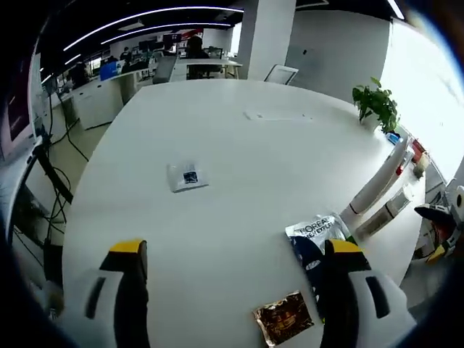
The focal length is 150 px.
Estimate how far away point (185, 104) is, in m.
0.478
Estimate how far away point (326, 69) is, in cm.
192.9
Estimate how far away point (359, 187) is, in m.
0.279
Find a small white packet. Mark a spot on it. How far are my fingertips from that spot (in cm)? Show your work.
Where the fingertips would meet: pixel (232, 232), depth ≈ 12.4 cm
Small white packet: pixel (185, 175), depth ≈ 25.2 cm
Ahead = object depth - fingertip depth = 25.2 - 12.4 = 12.8 cm
Right of the fingertips ≈ -8.2 cm
Down from the fingertips ≈ -4.7 cm
Total distance = sqrt(ahead^2 + right^2 + down^2) = sqrt(12.8^2 + (-8.2)^2 + (-4.7)^2) = 15.9 cm
